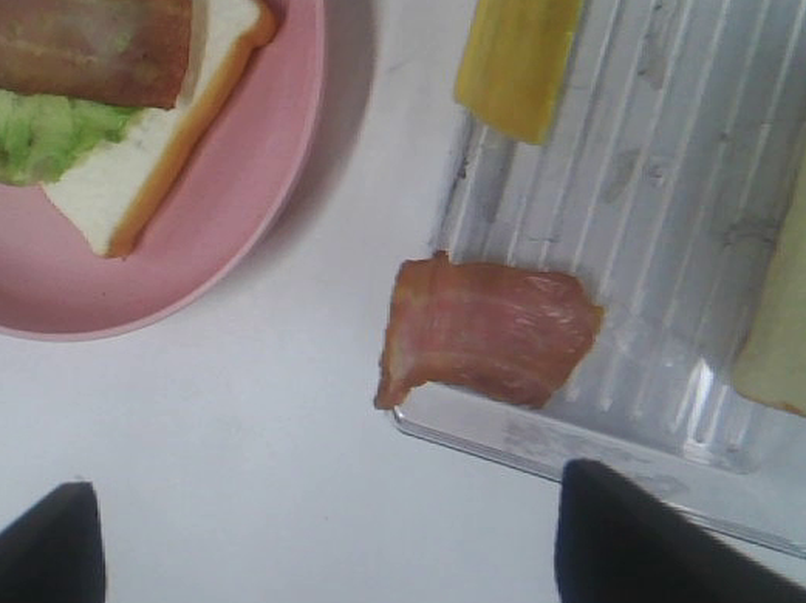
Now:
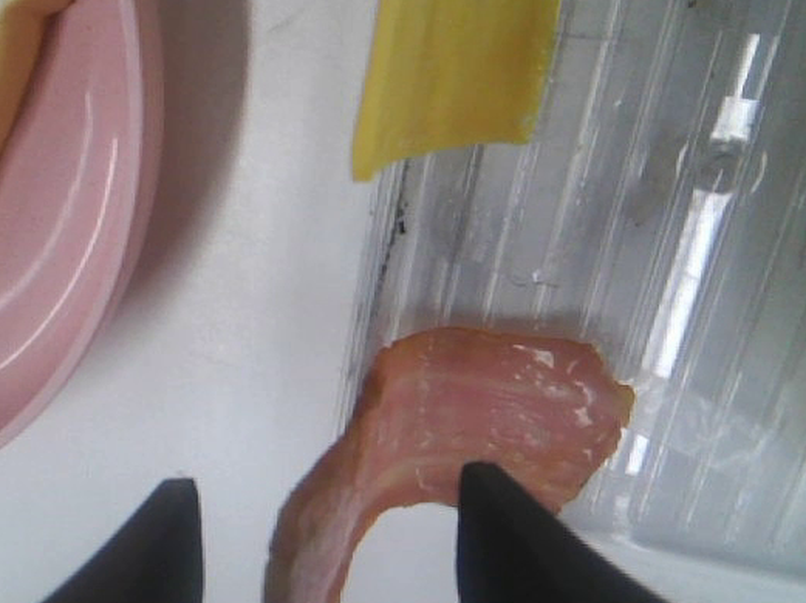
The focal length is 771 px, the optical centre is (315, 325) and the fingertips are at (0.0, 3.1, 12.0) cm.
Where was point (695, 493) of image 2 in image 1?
[641, 390]
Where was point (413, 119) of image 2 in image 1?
[480, 99]
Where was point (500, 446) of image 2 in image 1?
[512, 348]
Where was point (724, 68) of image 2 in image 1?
[661, 113]
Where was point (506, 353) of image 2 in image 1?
[520, 283]
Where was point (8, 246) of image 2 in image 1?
[199, 193]
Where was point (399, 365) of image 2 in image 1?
[450, 280]
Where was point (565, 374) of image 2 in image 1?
[558, 298]
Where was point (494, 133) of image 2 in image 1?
[522, 134]
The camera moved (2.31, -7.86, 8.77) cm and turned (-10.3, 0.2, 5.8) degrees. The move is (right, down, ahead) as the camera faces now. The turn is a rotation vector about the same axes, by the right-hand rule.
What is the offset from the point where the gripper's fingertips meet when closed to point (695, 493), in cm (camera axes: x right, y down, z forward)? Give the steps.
Same point in image 1: (641, 390)
Lens distortion: small
Without the rotation = (641, 390) rotated by (10.3, -0.2, -5.8) degrees = (637, 218)
Disparity in y = 218 − 493 = -275 px
Pixels from centre = 218 − 325 = -107 px
Depth = (focal length × move down − pixels from centre × move ahead) ÷ disparity = (771 × (-7.86) − (-107) × 8.77) ÷ (-275) = (-6060.06 − (-938.39)) ÷ (-275) = -5121.67 ÷ (-275) = 18.6 cm
Right of the camera = (x − centre x) × depth ÷ focal length = (695 − 315) × 18.6 ÷ 771 = 9.2 cm
Down from the camera = (y − centre y) × depth ÷ focal length = (493 − 325) × 18.6 ÷ 771 = 4.1 cm
From the fingertips = (right, down, depth) − fingertips = (9.2, 4.1, 18.6) − (0.0, 3.1, 12.0) = (9.2, 1.0, 6.6) cm
Between the fingers? no
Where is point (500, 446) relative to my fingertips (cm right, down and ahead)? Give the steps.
Same point in image 1: (512, 348)
Lens distortion: small
Without the rotation = (512, 348) rotated by (10.3, -0.2, -5.8) degrees = (506, 188)
Disparity in y = 188 − 446 = -258 px
Pixels from centre = 188 − 325 = -137 px
Depth = (focal length × move down − pixels from centre × move ahead) ÷ disparity = (771 × (-7.86) − (-137) × 8.77) ÷ (-258) = (-6060.06 − (-1201.49)) ÷ (-258) = -4858.57 ÷ (-258) = 18.8 cm
Right of the camera = (x − centre x) × depth ÷ focal length = (500 − 315) × 18.8 ÷ 771 = 4.5 cm
Down from the camera = (y − centre y) × depth ÷ focal length = (446 − 325) × 18.8 ÷ 771 = 3.0 cm
From the fingertips = (right, down, depth) − fingertips = (4.5, 3.0, 18.8) − (0.0, 3.1, 12.0) = (4.5, -0.1, 6.8) cm
Between the fingers? no
